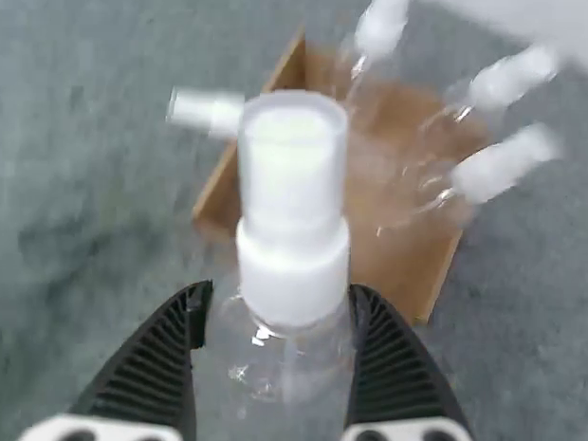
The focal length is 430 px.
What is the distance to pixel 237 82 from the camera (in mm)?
409

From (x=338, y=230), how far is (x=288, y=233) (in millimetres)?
14

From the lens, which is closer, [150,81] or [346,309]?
[346,309]

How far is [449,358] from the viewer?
13.14 inches

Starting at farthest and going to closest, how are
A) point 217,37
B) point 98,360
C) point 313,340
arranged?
point 217,37 > point 98,360 > point 313,340

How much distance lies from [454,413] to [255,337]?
0.056 metres

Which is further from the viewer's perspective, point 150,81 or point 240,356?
point 150,81

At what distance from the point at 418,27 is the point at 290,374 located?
435 millimetres

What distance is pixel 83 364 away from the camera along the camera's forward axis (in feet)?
1.013

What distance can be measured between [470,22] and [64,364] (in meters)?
0.498

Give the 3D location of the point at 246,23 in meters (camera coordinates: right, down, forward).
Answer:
(-0.048, -0.199, 0.436)

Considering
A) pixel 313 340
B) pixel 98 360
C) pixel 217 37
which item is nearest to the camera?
pixel 313 340

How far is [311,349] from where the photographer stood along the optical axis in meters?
0.121

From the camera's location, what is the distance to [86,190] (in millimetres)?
350

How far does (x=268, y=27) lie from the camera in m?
0.437

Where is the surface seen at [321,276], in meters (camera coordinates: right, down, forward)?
(0.006, 0.013, 0.102)

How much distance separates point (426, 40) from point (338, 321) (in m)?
0.414

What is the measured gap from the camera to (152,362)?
0.094 meters

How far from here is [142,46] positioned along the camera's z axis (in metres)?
0.410

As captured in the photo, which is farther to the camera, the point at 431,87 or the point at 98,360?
the point at 431,87

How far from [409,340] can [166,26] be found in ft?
1.368

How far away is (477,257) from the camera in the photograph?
1.191 feet

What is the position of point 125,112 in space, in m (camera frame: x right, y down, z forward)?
(-0.148, -0.095, 0.381)
